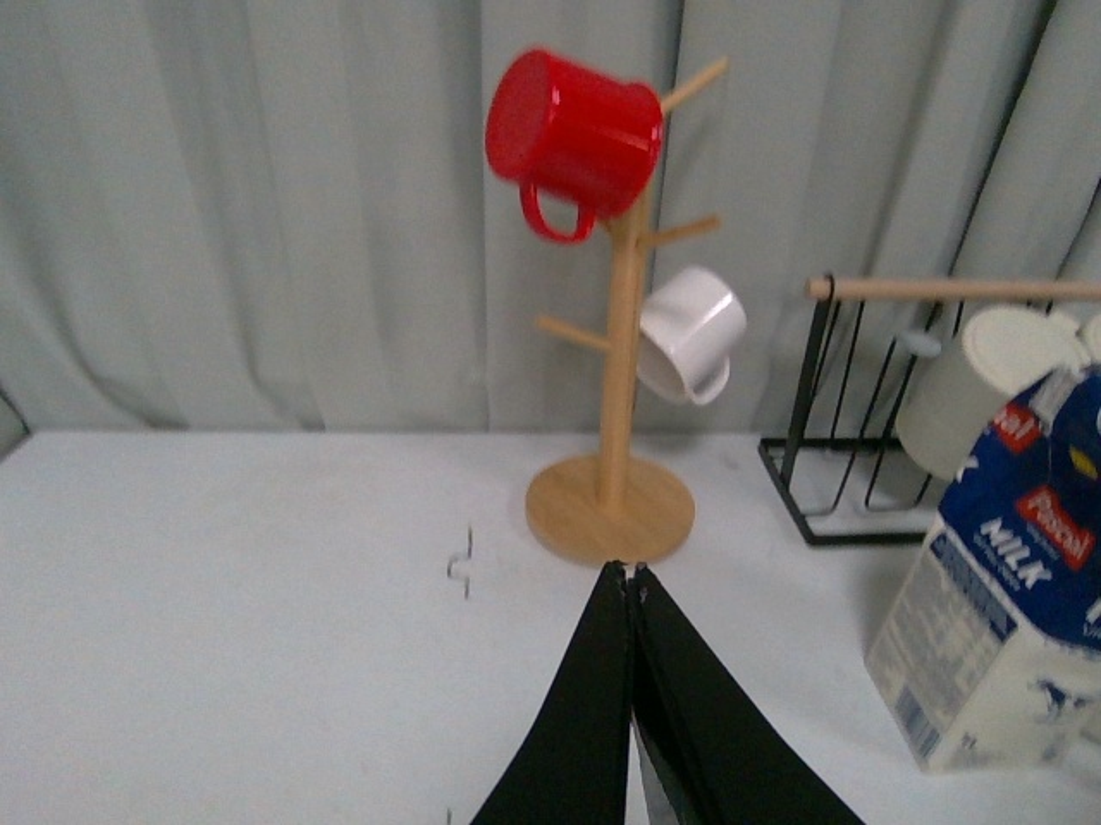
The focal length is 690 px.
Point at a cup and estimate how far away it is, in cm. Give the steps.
Position in the image: (694, 318)
Endpoints: (666, 400), (709, 271)
Apparent size = √((709 - 666)² + (400 - 271)²) = 136 px
Actual size ≈ 9.2 cm
Distance = focal length × actual size / apparent size = 690 × 9.2 / 136 = 46.7 cm
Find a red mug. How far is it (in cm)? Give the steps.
Position in the image: (572, 129)
Endpoints: (538, 235), (595, 71)
Apparent size = √((595 - 538)² + (235 - 71)²) = 174 px
Actual size ≈ 8.4 cm
Distance = focal length × actual size / apparent size = 690 × 8.4 / 174 = 33.3 cm
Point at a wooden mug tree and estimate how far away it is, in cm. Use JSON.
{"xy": [609, 506], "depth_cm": 50.7}
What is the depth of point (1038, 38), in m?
0.444
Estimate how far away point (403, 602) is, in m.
0.448
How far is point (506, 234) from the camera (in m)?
0.486
